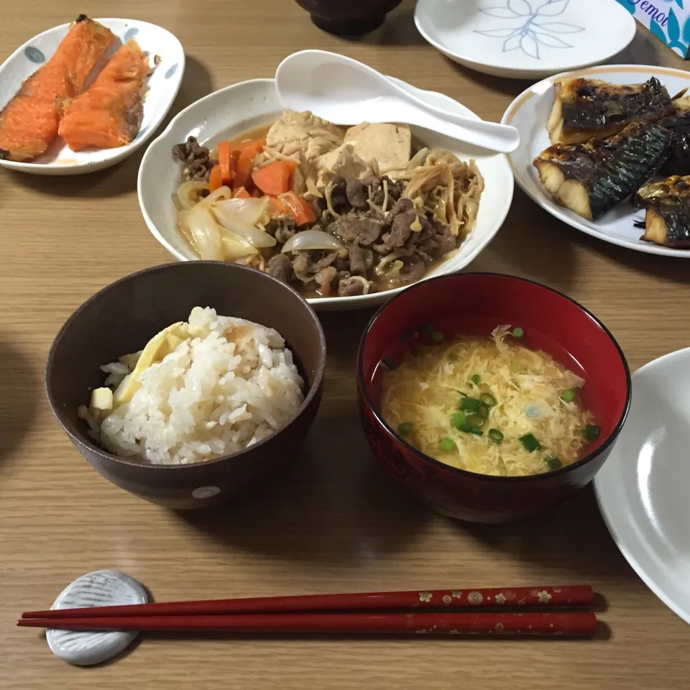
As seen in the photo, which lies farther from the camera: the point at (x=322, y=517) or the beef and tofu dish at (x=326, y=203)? The beef and tofu dish at (x=326, y=203) is deeper.
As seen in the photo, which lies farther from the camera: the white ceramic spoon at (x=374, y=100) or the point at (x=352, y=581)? The white ceramic spoon at (x=374, y=100) is deeper.
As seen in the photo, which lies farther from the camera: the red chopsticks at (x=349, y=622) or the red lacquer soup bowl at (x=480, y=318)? The red lacquer soup bowl is deeper.
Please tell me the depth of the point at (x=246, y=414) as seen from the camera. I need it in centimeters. Estimated at 37.2 centimeters.
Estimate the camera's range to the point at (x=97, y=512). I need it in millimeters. 396 millimeters from the camera.
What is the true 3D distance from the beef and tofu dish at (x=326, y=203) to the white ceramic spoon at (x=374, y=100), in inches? Around 3.8 inches, point to point.
